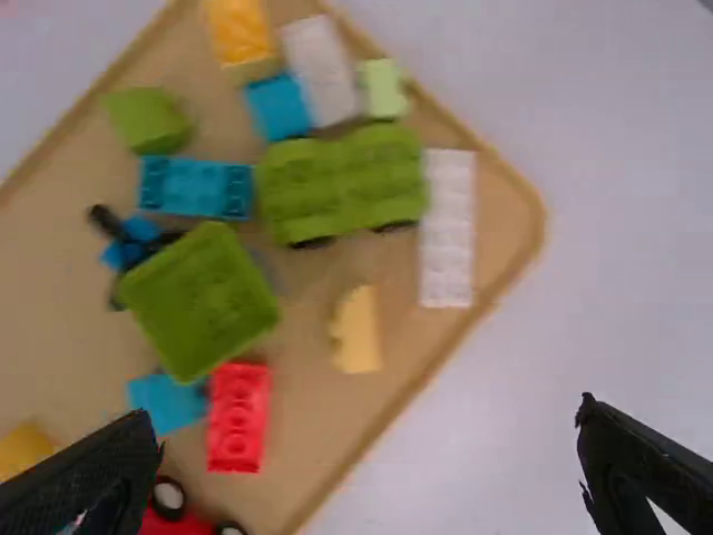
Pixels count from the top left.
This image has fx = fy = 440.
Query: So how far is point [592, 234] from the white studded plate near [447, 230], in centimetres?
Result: About 10.0 centimetres apart.
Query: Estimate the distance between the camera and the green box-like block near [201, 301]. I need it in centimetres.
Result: Roughly 24.0 centimetres.
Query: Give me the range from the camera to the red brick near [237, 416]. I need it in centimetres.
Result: Close to 25.5 centimetres.
